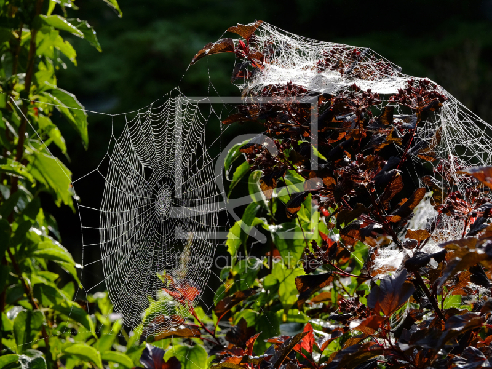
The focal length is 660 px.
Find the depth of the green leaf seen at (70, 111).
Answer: 68.7cm
